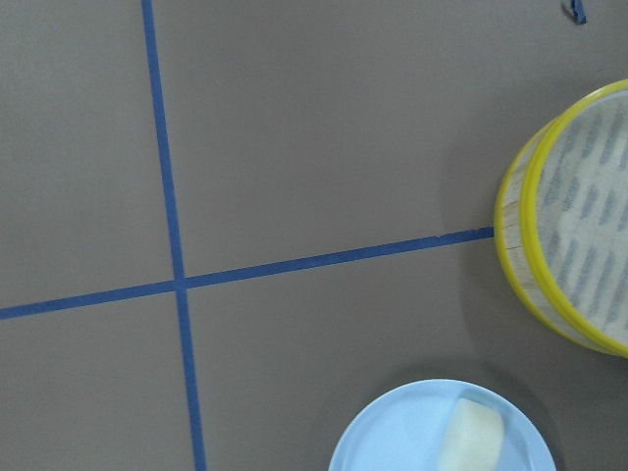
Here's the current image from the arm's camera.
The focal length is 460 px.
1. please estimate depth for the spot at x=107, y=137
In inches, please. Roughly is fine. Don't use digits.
Seventeen inches
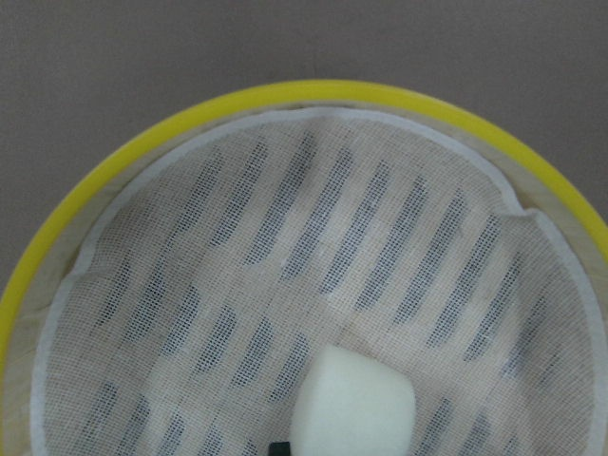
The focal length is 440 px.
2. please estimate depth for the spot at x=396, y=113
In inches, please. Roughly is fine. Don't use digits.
Six inches
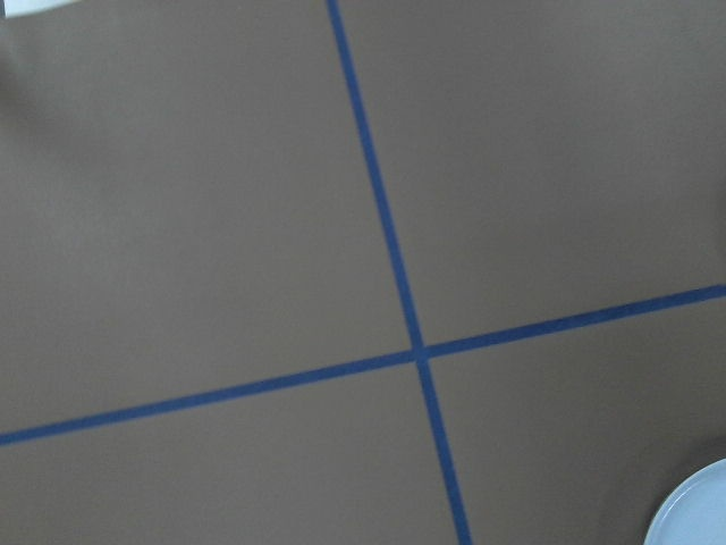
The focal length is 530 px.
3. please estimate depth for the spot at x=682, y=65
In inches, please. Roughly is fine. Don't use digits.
Seventeen inches
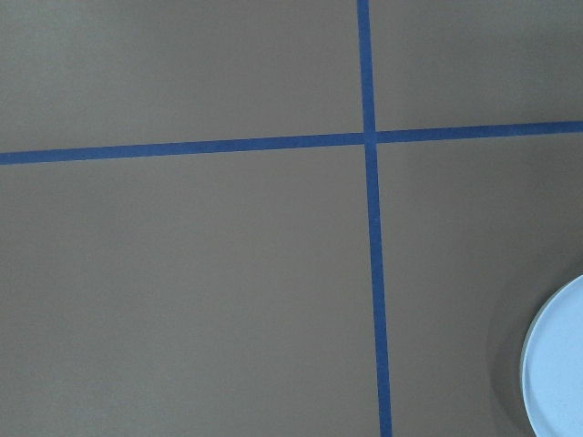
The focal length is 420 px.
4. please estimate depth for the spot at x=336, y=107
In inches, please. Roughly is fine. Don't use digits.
Fourteen inches
